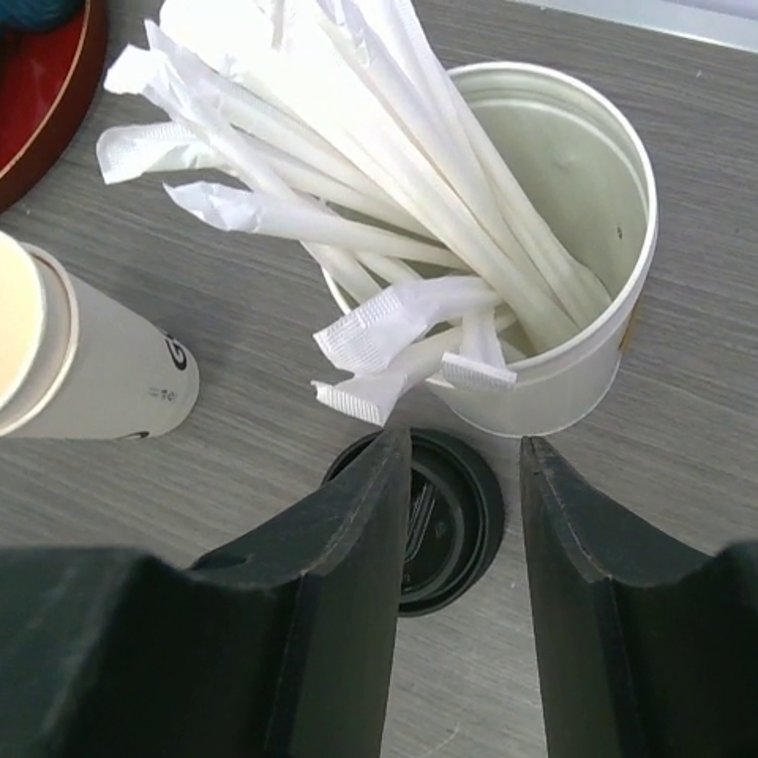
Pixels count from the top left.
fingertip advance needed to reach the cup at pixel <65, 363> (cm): 8.1
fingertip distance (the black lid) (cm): 13.1
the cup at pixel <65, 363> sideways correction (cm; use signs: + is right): -16.3
